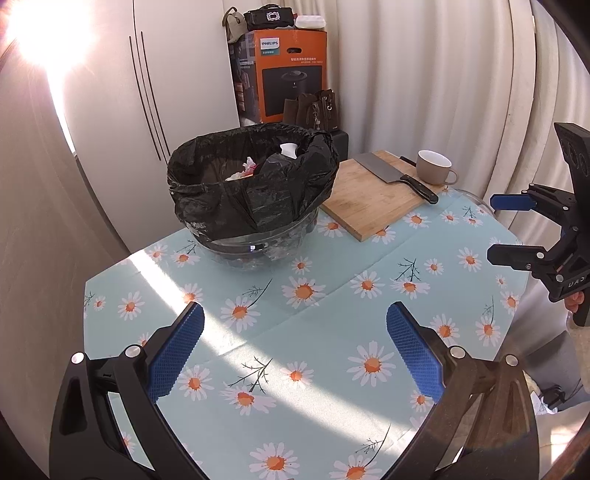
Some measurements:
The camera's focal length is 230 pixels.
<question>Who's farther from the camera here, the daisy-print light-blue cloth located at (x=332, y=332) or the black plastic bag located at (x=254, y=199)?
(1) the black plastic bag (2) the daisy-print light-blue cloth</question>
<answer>(2) the daisy-print light-blue cloth</answer>
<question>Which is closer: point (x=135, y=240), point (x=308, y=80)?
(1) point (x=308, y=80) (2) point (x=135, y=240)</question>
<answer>(1) point (x=308, y=80)</answer>
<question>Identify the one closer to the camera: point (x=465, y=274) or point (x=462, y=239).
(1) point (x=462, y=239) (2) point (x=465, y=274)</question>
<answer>(2) point (x=465, y=274)</answer>
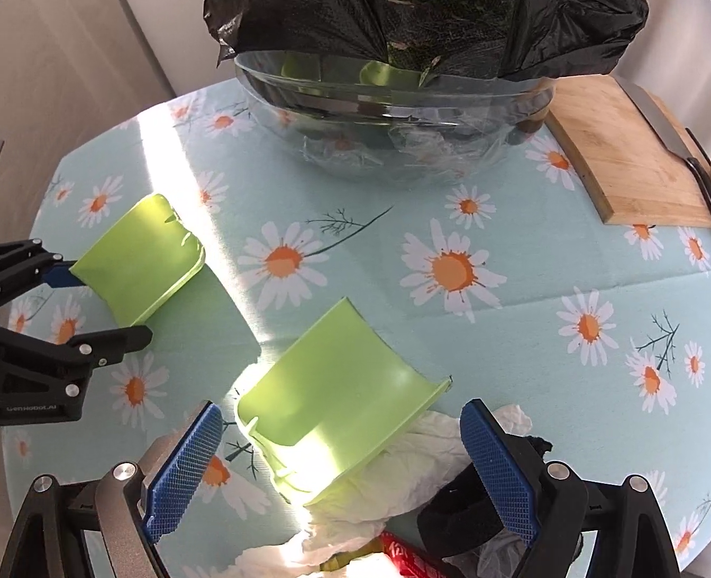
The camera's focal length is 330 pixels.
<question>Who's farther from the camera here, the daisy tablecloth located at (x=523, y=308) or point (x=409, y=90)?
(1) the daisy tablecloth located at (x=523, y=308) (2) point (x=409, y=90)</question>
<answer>(1) the daisy tablecloth located at (x=523, y=308)</answer>
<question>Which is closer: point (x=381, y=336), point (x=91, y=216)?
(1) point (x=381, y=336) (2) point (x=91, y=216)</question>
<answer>(1) point (x=381, y=336)</answer>
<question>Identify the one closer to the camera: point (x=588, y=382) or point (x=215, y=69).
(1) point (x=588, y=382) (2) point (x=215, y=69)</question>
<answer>(1) point (x=588, y=382)</answer>
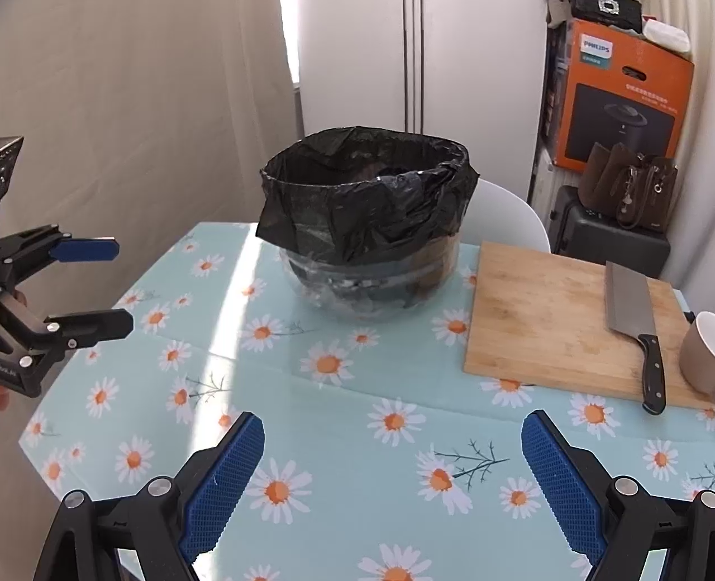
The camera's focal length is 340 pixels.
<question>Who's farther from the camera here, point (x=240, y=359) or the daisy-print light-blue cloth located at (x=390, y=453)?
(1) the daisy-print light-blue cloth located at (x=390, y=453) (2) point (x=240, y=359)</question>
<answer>(2) point (x=240, y=359)</answer>
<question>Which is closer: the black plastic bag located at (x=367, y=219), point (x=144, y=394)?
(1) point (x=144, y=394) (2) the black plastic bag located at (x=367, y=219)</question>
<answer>(2) the black plastic bag located at (x=367, y=219)</answer>
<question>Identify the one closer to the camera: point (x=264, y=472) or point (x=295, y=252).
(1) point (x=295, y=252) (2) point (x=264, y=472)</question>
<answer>(2) point (x=264, y=472)</answer>
